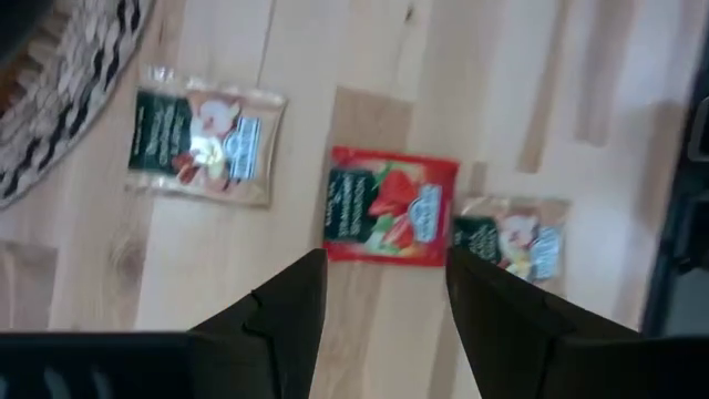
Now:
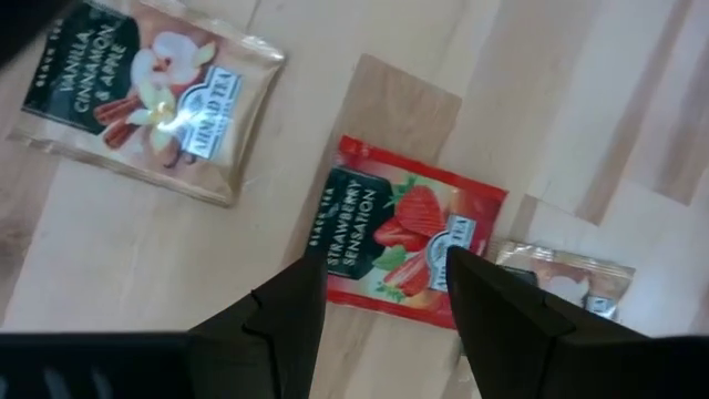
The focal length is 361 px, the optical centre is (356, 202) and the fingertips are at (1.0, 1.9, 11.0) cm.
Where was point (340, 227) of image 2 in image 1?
[344, 210]
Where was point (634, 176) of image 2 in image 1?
[556, 135]
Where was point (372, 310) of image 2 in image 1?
[379, 263]
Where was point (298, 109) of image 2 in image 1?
[300, 133]
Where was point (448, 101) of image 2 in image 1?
[403, 106]
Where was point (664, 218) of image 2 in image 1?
[587, 159]
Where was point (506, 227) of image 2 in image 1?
[465, 186]
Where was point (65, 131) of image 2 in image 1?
[156, 178]
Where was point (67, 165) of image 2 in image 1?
[159, 200]
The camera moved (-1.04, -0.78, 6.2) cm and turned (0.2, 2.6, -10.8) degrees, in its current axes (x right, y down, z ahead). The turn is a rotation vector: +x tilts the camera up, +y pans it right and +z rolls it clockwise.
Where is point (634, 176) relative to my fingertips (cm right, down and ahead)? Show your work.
In image 1: (556, 135)
Lens distortion: small
Without the rotation = (556, 135) rotated by (-0.2, -2.6, 10.8) degrees = (544, 174)
Parallax in x = 544 - 634 = -90 px
Pixels from centre = 544 - 356 = 188 px
Depth = (focal length * move right - pixels from centre * move ahead) / parallax = (361 * (-1.04) - 188 * 6.2) / (-90) = (-375.44 - 1165.6) / (-90) = -1541.04 / (-90) = 17.1 cm
Right of the camera: about 13.4 cm
Down from the camera: about -1.3 cm
Offset = (right, down, depth) - fingertips = (13.4, -1.3, 17.1) - (1.0, 1.9, 11.0) = (12.4, -3.2, 6.1) cm
Between the fingers? no
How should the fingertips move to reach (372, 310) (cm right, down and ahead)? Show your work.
In image 1: (379, 263)
Lens distortion: small
Without the rotation = (379, 263) rotated by (-0.2, -2.6, 10.8) degrees = (351, 266)
Parallax in y = 266 - 310 = -44 px
Pixels from centre = 266 - 202 = 64 px
Depth = (focal length * move down - pixels from centre * move ahead) / parallax = (361 * (-0.78) - 64 * 6.2) / (-44) = (-281.58 - 396.8) / (-44) = -678.38 / (-44) = 15.4 cm
Right of the camera = (x - centre x) * depth / focal length = (372 - 356) * 15.4 / 361 = 0.7 cm
Down from the camera = (y - centre y) * depth / focal length = (310 - 202) * 15.4 / 361 = 4.6 cm
Offset = (right, down, depth) - fingertips = (0.7, 4.6, 15.4) - (1.0, 1.9, 11.0) = (-0.3, 2.7, 4.4) cm
Between the fingers? no
